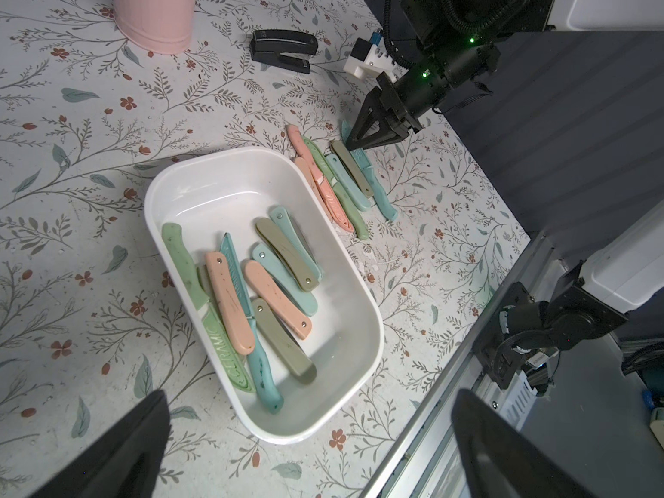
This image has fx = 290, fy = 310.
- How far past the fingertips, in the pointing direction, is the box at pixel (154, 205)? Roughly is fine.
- 171 mm.
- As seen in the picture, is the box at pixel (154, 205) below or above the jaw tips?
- Above.
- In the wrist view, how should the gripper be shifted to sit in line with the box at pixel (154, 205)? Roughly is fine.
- 132 mm to the left; 1 mm up.
